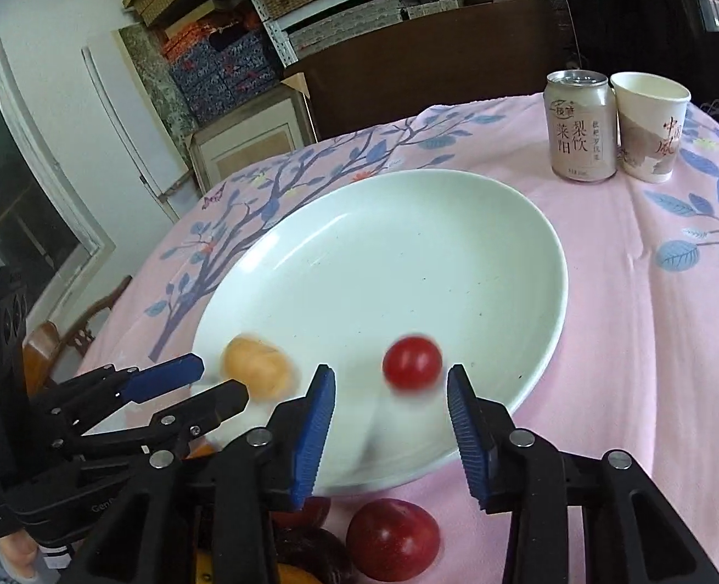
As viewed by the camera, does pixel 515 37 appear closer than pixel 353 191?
No

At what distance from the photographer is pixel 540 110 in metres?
0.338

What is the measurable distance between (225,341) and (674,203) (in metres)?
0.370

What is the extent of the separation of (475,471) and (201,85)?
64.46 inches

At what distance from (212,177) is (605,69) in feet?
4.880

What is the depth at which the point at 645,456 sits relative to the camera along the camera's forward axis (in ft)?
0.317

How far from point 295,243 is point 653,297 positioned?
281 mm

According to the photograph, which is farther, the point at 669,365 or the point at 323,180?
the point at 323,180

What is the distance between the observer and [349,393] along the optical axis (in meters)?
0.188

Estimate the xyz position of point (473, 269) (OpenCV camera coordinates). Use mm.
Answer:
(75, -15, 213)

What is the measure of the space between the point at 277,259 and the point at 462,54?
0.887 m

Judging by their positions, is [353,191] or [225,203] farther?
[225,203]

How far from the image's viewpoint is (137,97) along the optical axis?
1042 millimetres

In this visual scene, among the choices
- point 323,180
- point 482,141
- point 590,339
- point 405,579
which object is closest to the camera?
point 405,579

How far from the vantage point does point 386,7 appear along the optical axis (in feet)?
2.548

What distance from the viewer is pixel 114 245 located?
108.6cm

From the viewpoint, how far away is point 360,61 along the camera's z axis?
0.886 m

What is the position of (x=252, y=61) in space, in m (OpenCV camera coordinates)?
(-0.441, -0.891, 1.049)

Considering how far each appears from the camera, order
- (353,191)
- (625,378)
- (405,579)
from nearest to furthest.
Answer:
(405,579), (625,378), (353,191)

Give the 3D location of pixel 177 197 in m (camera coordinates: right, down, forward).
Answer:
(-0.832, -0.416, 1.327)

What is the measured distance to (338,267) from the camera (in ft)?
0.890

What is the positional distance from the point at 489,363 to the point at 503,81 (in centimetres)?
96.1

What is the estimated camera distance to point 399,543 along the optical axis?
3.98 inches
